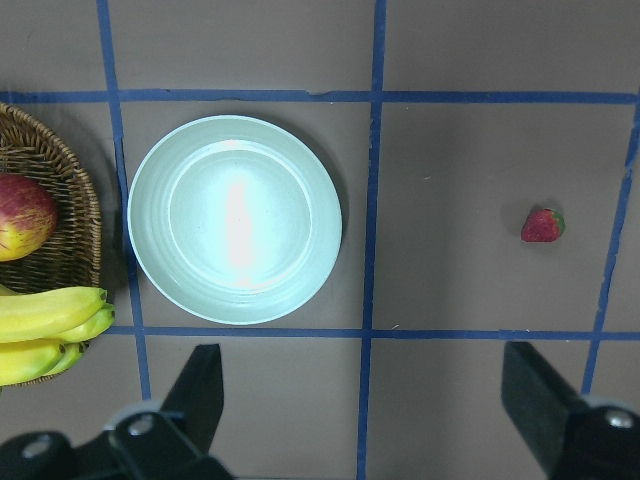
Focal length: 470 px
In image coordinates, the gripper lies on the following side of the strawberry at (545, 224): left.
Horizontally in the image, the plate at (234, 217) is, relative to the strawberry at (545, 224), to the left.
